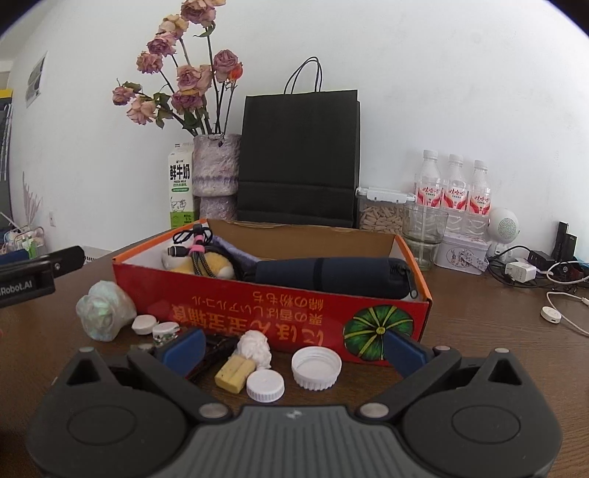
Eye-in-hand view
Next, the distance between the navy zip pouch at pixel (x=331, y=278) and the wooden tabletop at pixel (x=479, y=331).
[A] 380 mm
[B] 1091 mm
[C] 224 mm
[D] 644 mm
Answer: C
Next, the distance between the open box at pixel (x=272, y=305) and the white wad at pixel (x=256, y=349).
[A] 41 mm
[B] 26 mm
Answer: A
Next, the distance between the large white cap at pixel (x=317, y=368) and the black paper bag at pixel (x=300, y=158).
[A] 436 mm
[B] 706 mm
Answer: A
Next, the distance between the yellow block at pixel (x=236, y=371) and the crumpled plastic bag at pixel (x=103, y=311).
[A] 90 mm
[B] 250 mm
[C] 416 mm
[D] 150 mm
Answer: D
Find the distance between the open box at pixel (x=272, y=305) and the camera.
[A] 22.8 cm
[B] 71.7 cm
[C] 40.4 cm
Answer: A
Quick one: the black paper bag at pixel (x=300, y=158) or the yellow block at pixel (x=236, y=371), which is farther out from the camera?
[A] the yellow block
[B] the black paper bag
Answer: B
